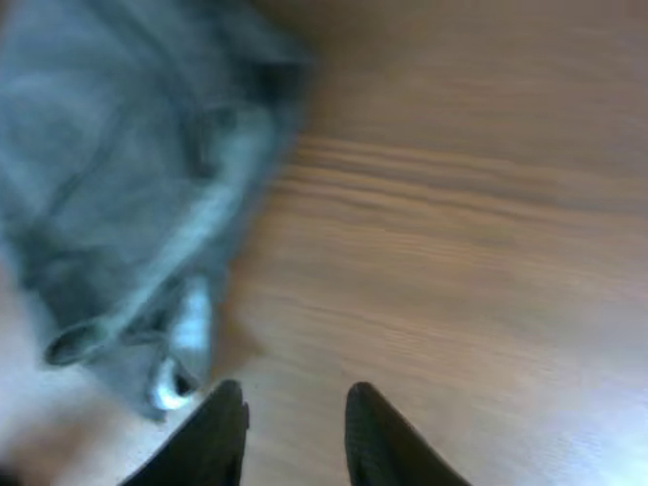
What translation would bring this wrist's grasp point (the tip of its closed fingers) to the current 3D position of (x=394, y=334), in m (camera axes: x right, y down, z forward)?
(0.048, 0.019, 0.166)

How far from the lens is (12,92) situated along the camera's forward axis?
0.33m

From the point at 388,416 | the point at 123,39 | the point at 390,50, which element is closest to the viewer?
the point at 388,416

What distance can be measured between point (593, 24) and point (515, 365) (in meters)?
0.17

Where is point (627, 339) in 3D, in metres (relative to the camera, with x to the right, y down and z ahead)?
(0.145, 0.046, 0.220)

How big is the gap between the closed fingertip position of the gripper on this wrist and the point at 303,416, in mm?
207

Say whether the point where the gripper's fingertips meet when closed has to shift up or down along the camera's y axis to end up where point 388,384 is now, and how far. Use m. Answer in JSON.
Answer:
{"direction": "down", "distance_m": 0.050}

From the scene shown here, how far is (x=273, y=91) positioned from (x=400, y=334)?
163 mm

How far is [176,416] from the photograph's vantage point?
0.33m

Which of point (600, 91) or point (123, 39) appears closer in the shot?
point (600, 91)

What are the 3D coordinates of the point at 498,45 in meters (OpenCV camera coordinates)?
(0.091, -0.103, 0.234)

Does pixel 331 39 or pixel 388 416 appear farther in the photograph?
pixel 331 39

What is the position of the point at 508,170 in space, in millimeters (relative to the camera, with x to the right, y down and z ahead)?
(96, -38, 235)

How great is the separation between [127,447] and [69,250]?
0.17 meters

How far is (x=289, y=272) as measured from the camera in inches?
11.21

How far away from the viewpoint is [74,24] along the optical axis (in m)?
0.30

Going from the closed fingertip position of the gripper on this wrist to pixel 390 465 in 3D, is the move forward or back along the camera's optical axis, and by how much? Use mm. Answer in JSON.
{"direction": "back", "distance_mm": 35}

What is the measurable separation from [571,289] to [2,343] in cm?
47.7

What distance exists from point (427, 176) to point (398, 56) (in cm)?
7.1

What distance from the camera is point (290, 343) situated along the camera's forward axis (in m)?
0.29

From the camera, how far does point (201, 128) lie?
273 millimetres

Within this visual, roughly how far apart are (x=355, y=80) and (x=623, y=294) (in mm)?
180

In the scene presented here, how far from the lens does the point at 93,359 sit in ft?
1.00

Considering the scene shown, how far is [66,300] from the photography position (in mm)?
292

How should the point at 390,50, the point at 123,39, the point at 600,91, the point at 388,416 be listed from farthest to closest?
the point at 123,39 > the point at 390,50 > the point at 600,91 > the point at 388,416

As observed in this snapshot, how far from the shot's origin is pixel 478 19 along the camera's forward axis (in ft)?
0.78
